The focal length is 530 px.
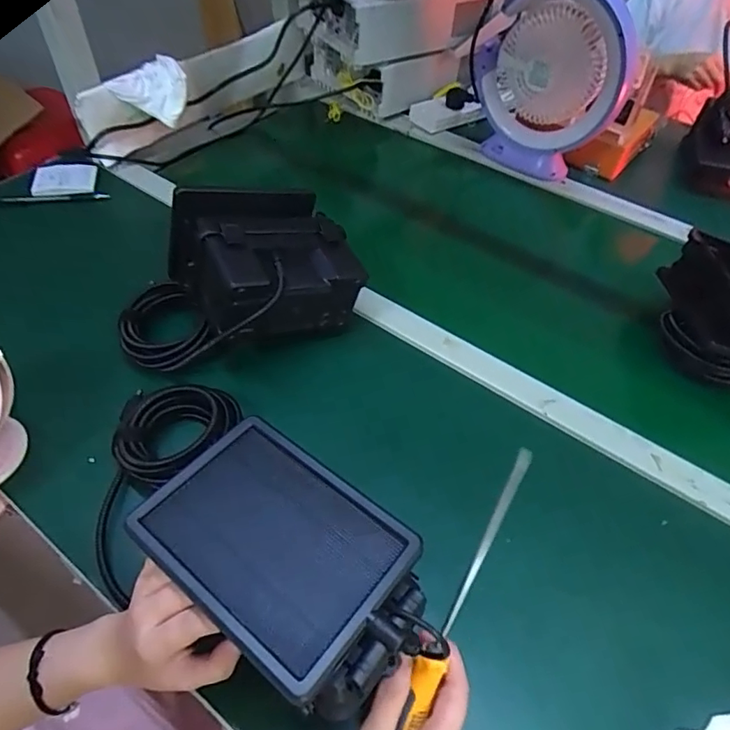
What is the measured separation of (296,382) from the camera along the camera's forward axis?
0.605 metres

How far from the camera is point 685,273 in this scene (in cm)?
66.4

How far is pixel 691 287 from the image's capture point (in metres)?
0.649

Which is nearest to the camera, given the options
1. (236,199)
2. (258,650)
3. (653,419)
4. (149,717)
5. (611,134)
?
(258,650)

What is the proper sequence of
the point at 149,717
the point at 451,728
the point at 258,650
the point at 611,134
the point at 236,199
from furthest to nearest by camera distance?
the point at 611,134 → the point at 236,199 → the point at 149,717 → the point at 451,728 → the point at 258,650

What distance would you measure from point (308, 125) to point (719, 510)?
0.924m

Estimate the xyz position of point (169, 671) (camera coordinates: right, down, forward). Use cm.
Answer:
(-13.3, 20.9, 35.9)

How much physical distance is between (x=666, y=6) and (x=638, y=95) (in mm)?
478

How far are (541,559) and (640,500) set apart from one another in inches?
4.70

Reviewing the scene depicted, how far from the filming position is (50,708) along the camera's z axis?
0.387 metres

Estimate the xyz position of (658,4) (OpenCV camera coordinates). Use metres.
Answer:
(0.605, -0.743, 1.086)

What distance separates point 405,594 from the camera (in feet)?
1.059

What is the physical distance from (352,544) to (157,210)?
0.679 metres

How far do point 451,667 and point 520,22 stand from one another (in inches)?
35.29

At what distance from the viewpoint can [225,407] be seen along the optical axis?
541mm

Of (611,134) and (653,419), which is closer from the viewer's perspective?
(653,419)

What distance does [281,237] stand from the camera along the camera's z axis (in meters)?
0.578

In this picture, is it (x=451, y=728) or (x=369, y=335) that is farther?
(x=369, y=335)

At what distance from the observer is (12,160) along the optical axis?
4.880ft

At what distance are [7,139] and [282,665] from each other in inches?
66.79

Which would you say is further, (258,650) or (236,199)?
(236,199)

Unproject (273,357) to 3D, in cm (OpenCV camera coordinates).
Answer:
(-10.7, -0.9, 61.3)

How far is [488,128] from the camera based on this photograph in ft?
3.358
